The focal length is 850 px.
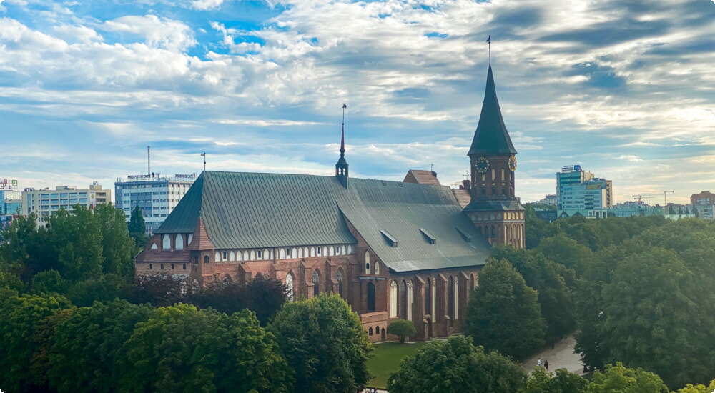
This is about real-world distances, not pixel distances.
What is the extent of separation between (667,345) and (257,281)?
112 ft

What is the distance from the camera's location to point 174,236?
79812 mm

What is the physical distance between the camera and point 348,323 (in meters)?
65.1

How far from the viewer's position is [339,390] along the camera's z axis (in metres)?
60.8

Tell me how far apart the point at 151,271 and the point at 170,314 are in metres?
20.5

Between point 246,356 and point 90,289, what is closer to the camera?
point 246,356

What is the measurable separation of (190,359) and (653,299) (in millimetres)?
32388

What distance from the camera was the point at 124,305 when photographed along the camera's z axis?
64.1 m

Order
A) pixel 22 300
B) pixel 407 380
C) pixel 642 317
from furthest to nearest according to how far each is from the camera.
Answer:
pixel 22 300 > pixel 642 317 > pixel 407 380

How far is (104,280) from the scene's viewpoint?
7656 centimetres

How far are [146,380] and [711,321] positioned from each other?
127 ft

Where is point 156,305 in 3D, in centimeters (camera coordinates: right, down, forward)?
(-1721, 932, 7262)

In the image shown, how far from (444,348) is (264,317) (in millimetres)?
25537

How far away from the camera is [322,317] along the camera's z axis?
63125mm

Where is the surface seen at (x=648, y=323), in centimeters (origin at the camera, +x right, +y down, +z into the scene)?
(2017, 881, 5894)

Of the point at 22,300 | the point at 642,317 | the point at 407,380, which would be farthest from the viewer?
the point at 22,300

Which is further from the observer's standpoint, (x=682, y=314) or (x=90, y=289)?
(x=90, y=289)

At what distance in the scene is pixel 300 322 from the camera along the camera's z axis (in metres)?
61.5

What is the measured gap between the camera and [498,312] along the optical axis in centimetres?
7812

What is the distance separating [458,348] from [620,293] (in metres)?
18.0

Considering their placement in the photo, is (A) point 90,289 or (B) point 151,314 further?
(A) point 90,289

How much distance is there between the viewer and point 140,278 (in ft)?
247

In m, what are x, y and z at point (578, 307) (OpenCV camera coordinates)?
(18.28, 9.19, 70.19)
